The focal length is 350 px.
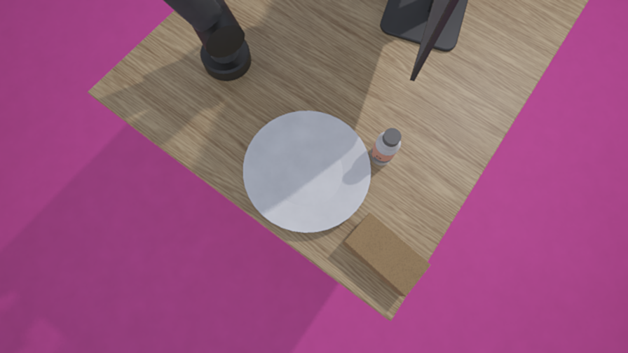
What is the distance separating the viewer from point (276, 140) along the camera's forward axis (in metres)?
0.678

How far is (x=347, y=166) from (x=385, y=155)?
80 mm

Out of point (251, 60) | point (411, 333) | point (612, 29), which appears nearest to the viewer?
point (251, 60)

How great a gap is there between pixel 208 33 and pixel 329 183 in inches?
13.11

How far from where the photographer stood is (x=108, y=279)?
1.232 meters

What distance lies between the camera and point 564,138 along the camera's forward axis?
1443 mm

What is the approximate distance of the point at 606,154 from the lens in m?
1.428

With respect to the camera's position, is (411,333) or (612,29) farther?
(612,29)

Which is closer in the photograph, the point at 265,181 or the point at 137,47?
the point at 265,181

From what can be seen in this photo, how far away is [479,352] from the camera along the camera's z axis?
1200 millimetres

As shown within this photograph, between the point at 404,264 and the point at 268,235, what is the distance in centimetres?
77.4

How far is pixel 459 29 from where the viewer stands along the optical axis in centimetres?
76.5

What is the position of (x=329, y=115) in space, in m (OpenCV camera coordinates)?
(0.031, -0.117, 0.683)

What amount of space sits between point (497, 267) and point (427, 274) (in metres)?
0.258

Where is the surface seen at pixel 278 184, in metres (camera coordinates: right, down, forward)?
(-0.066, 0.015, 0.658)

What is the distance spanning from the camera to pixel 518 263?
4.234 ft

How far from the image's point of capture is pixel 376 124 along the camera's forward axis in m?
0.705

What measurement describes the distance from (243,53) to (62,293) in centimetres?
109.8

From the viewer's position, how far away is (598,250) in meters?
1.313

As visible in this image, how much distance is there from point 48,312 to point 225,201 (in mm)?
687

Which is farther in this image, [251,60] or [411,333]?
[411,333]

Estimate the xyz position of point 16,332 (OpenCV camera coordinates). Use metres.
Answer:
(-0.990, 0.519, 1.175)

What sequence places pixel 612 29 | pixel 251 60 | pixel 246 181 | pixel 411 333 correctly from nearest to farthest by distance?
pixel 246 181, pixel 251 60, pixel 411 333, pixel 612 29
